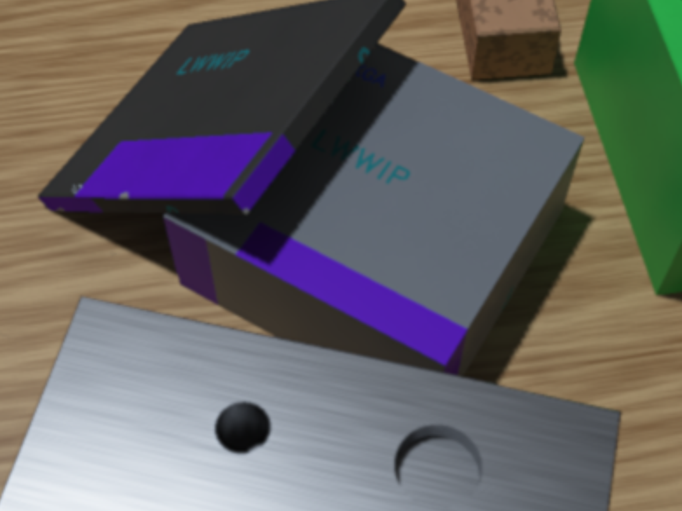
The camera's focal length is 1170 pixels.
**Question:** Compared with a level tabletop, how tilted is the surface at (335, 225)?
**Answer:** 0 deg

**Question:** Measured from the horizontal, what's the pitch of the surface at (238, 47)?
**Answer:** 37 deg

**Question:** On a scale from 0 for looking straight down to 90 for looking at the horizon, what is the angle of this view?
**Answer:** 31 deg

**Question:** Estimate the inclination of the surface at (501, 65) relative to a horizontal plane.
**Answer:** 90 deg

